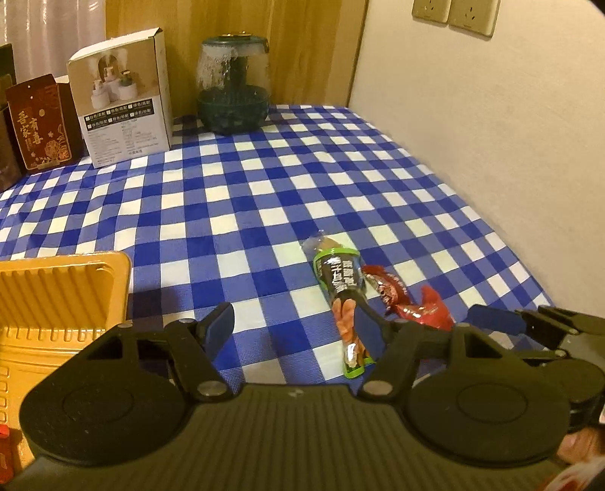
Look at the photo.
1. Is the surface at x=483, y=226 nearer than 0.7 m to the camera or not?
yes
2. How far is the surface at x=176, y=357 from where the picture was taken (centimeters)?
7.2 cm
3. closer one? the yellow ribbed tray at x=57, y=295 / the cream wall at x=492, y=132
the yellow ribbed tray
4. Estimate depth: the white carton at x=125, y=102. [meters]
0.302 m
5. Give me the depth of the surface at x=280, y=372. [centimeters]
18.5 cm
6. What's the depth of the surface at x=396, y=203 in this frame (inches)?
13.5 in
